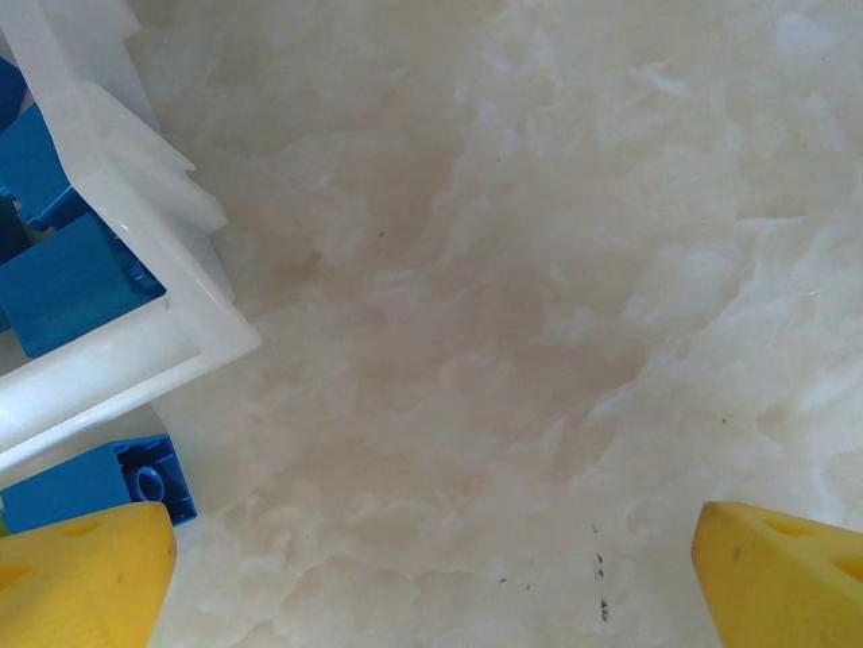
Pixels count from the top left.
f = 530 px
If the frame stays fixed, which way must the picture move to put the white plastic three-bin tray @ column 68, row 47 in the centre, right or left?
right
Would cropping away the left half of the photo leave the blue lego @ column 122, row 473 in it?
no
